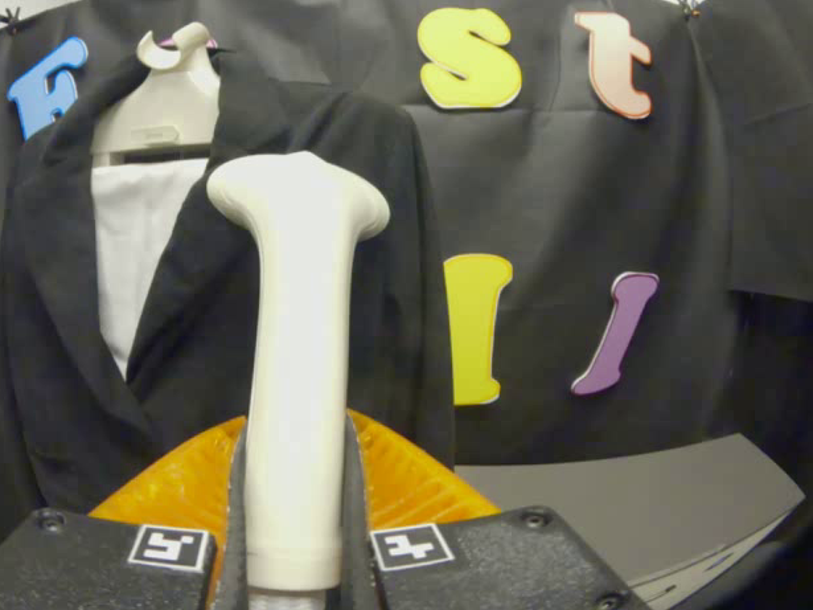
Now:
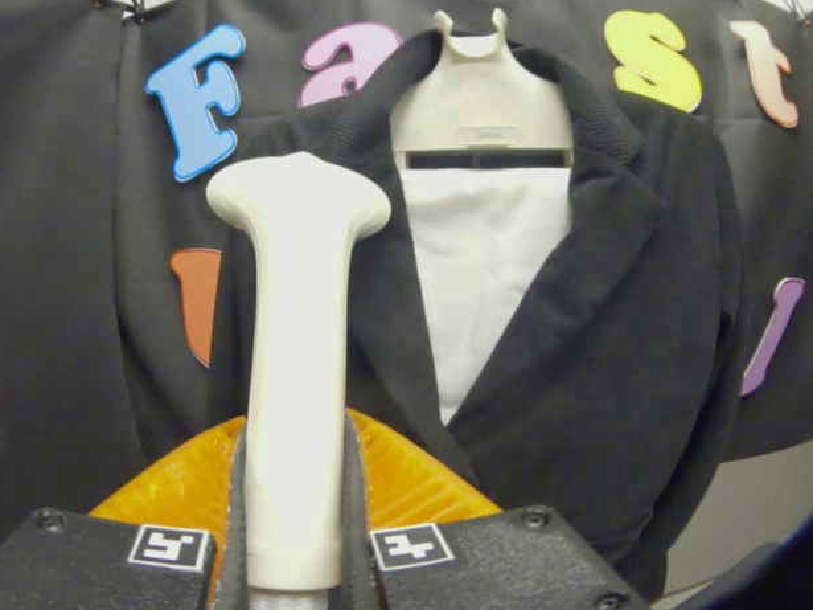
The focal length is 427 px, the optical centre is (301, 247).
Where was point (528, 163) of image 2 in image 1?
[185, 156]
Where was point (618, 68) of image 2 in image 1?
[425, 65]
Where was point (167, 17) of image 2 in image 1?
[33, 29]
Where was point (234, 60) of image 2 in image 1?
[77, 70]
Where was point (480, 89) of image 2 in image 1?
[166, 94]
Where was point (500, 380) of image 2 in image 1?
[152, 335]
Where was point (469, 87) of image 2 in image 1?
[160, 94]
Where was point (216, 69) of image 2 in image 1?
[62, 78]
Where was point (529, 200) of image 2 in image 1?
[174, 187]
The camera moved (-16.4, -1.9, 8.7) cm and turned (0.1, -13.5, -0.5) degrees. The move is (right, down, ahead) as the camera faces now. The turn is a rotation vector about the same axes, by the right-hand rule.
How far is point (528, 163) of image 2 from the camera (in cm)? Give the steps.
Match in image 1: (185, 156)
Lens distortion: too large to triangulate
Estimated depth: about 25.2 cm
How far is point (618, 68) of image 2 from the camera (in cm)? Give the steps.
Match in image 1: (425, 65)
Lens distortion: too large to triangulate
Estimated depth: about 50.3 cm
